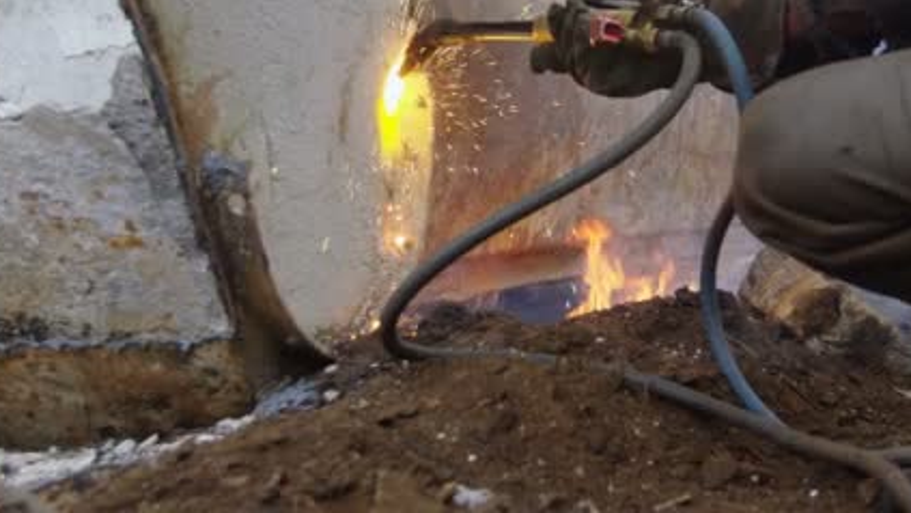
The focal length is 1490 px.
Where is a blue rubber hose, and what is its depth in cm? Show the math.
Position in the image: (724, 214)
Edge pixels: (707, 11), (754, 412)
Size in pixels = sqrt((754 - 707)^2 + (412 - 11)^2) = 404 px
Real size: about 38.3 cm
Distance = focal length * real size / size in pixels = 1490 * 38.3 / 404 = 141.3 cm
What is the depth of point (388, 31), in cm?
172.0
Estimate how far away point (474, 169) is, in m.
1.990
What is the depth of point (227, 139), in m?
1.416
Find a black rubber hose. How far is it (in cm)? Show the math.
Position in the image: (539, 201)
Edge pixels: (384, 335), (698, 63)
Size in pixels = sqrt((698 - 384)^2 + (335 - 63)^2) = 415 px
Real size: about 38.7 cm
Distance = focal length * real size / size in pixels = 1490 * 38.7 / 415 = 138.9 cm
